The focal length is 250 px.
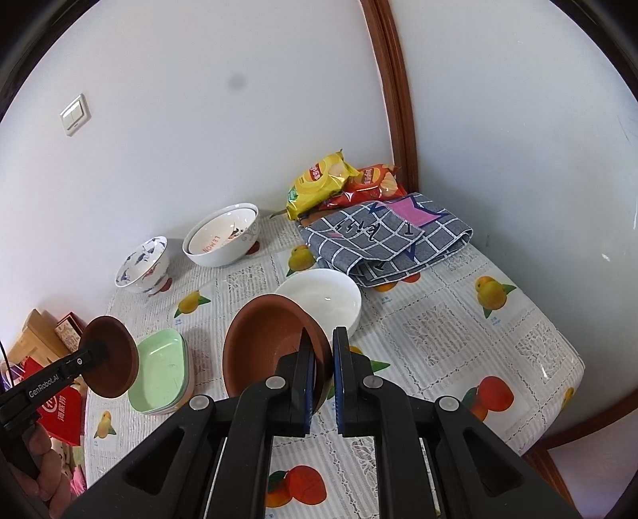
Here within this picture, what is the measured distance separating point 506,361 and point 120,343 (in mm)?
422

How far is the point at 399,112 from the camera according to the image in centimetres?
54.9

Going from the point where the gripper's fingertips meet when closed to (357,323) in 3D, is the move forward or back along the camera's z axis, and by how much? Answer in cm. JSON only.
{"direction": "forward", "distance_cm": 16.6}

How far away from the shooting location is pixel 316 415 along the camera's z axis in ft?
0.849

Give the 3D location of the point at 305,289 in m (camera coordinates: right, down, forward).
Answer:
(-0.027, 0.025, 0.359)

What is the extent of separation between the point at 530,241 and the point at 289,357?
1.678ft

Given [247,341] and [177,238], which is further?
[177,238]

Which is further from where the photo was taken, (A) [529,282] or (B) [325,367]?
(A) [529,282]

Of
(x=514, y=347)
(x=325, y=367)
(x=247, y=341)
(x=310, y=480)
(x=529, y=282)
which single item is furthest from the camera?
(x=529, y=282)

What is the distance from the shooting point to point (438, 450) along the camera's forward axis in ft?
0.172

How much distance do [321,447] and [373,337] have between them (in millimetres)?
162

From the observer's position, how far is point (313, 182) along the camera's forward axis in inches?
20.70

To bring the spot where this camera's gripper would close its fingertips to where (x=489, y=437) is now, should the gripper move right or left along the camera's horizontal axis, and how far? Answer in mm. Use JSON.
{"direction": "right", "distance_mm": 47}

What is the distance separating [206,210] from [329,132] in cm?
38.7

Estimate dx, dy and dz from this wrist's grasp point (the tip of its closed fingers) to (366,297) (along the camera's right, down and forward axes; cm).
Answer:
(6.4, 0.2, 24.4)

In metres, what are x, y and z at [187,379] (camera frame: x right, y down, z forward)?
(-0.196, 0.154, 0.287)

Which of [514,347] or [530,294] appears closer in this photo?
[514,347]

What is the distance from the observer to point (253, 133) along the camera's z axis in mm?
518

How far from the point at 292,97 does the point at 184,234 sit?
46.2cm

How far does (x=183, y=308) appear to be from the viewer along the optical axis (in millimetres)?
434

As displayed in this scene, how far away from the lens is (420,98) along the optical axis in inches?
18.68

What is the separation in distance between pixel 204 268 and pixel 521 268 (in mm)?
720

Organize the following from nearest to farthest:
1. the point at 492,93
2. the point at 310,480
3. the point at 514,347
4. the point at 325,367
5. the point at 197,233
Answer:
1. the point at 325,367
2. the point at 310,480
3. the point at 514,347
4. the point at 492,93
5. the point at 197,233

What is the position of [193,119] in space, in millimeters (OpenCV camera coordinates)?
(-312, -364, 441)

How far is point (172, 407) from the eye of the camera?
0.871ft

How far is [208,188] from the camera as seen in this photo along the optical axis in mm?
558

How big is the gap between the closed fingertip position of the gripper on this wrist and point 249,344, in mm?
45
